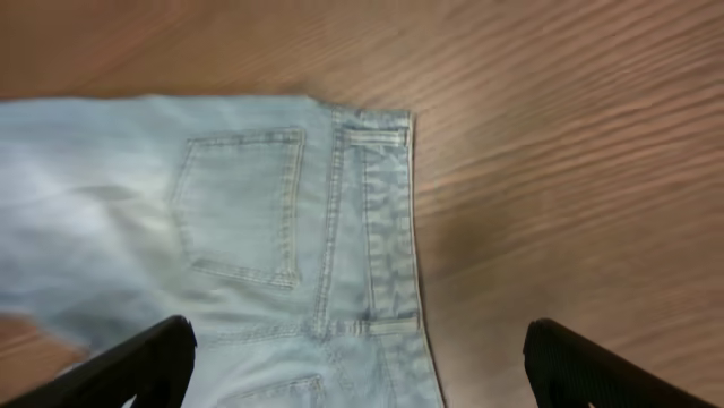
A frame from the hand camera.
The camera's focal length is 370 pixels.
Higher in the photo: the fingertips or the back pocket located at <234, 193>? The back pocket located at <234, 193> is higher in the photo.
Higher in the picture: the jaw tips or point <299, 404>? The jaw tips are higher in the picture.
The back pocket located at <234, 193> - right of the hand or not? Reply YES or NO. NO
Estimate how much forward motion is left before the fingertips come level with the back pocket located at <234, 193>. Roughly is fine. 9 in in the pointing direction.
